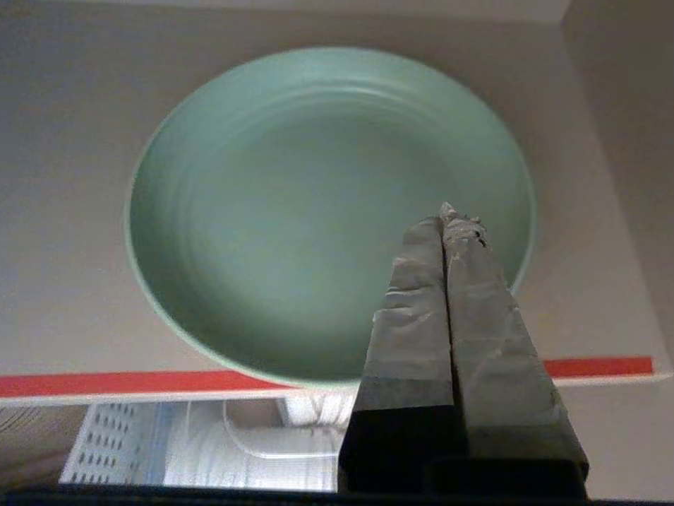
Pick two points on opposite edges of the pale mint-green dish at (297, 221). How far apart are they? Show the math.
Real size ≈ 20.5 cm
Edge pixels: (156, 309), (486, 106)
Size in pixels = sqrt((486 - 156)^2 + (309 - 106)^2) = 387 px
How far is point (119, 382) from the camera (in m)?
0.207
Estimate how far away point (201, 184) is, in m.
0.252
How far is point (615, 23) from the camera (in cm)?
26.9
